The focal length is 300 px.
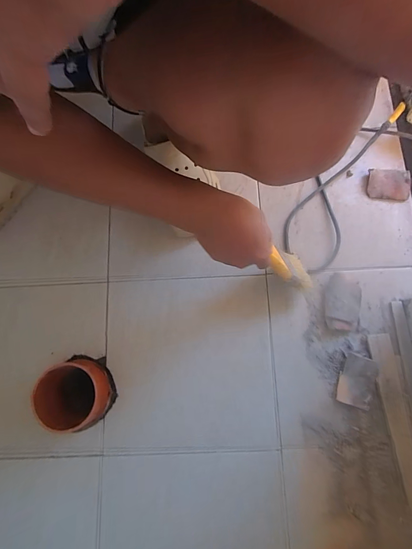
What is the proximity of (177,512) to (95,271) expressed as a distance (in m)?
0.423

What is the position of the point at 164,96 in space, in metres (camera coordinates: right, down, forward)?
(-0.035, -0.152, 0.256)

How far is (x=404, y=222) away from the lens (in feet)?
1.898

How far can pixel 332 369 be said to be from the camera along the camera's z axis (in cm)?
51.3

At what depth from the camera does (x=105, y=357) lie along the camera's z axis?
1.763ft

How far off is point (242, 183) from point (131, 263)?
0.269 meters

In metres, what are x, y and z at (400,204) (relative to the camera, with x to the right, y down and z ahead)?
(0.377, -0.136, 0.585)

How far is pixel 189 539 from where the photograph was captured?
44.9 centimetres

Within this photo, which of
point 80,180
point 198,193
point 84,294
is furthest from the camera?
point 84,294

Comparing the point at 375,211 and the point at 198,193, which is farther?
the point at 375,211

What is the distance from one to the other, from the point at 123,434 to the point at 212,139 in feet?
1.547

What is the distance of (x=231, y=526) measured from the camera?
458 millimetres

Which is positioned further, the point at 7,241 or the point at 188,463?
the point at 7,241

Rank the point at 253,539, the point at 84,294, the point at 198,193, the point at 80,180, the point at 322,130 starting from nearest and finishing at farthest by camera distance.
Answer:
the point at 322,130 < the point at 80,180 < the point at 198,193 < the point at 253,539 < the point at 84,294

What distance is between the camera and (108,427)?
19.85 inches

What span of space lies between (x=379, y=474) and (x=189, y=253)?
47.0 cm

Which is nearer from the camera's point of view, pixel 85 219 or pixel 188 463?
pixel 188 463

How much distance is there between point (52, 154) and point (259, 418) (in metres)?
0.476

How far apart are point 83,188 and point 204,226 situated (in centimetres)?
13.1

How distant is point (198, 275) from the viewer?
564 millimetres

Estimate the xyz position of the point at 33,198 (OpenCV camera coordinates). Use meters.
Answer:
(-0.340, -0.150, 0.594)

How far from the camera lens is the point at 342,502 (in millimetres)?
463

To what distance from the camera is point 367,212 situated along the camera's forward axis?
1.932 ft
